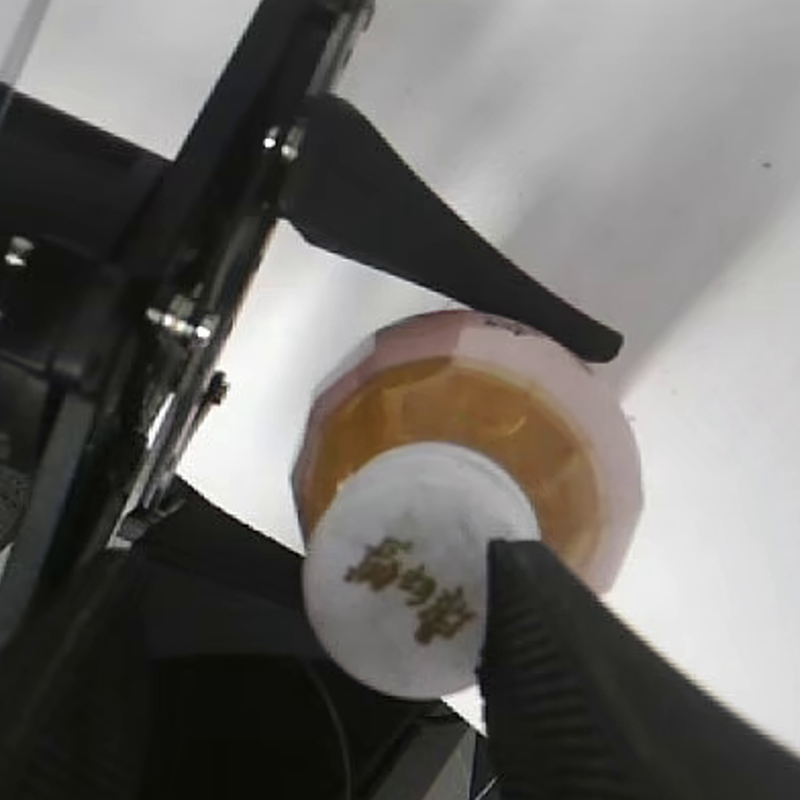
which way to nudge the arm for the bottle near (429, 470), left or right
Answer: right
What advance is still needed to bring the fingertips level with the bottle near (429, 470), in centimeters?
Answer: 1.1
